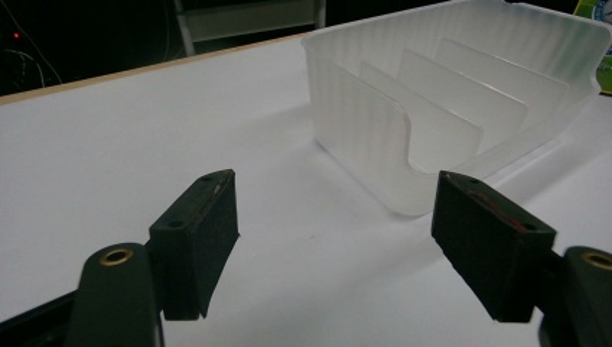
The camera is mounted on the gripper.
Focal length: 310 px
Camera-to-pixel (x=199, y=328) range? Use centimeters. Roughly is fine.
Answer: 17 centimeters
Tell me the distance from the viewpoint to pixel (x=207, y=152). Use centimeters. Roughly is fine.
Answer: 28 centimeters
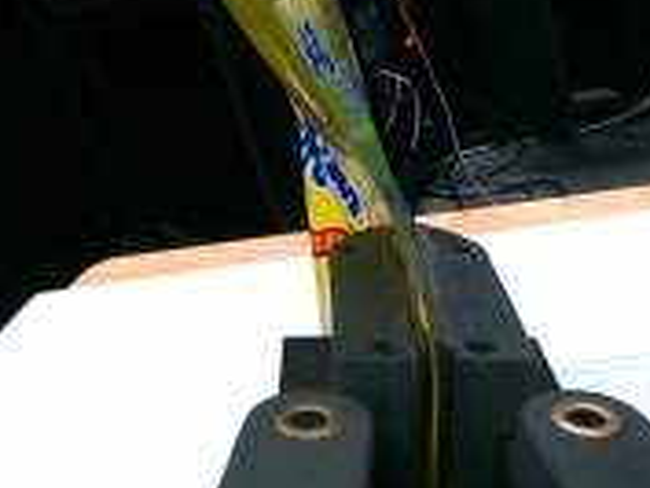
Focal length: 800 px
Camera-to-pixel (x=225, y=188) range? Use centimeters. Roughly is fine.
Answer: 156 centimeters
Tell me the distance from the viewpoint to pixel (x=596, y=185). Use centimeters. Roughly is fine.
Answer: 171 centimeters
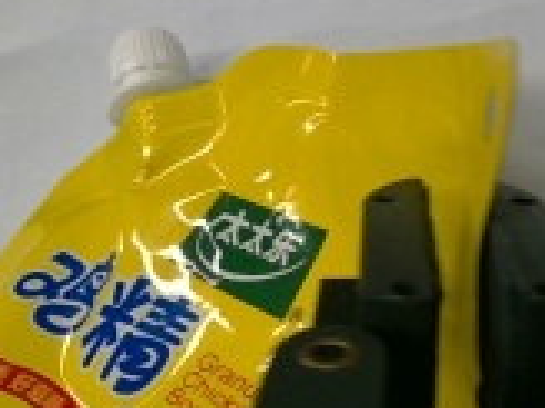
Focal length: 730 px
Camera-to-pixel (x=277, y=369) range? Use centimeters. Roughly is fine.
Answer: 7 centimeters
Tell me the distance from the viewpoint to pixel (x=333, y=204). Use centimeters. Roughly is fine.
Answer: 12 centimeters
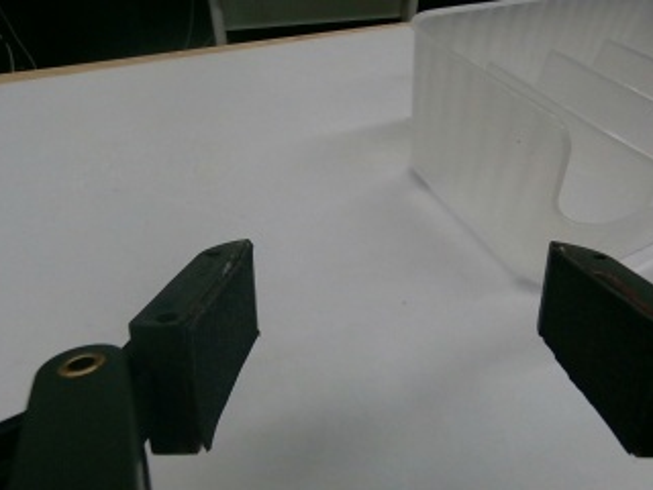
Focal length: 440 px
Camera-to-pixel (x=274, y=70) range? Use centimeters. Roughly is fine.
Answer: 40 centimeters
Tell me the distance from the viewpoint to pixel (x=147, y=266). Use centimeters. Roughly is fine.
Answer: 23 centimeters
